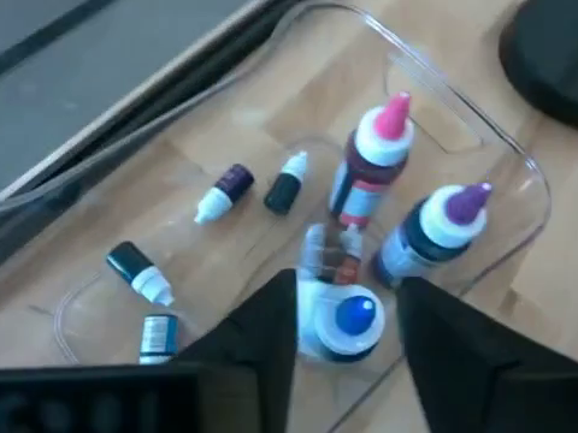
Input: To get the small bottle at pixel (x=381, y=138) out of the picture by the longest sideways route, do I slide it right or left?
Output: left
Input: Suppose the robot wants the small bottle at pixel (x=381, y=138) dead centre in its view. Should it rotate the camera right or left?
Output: right
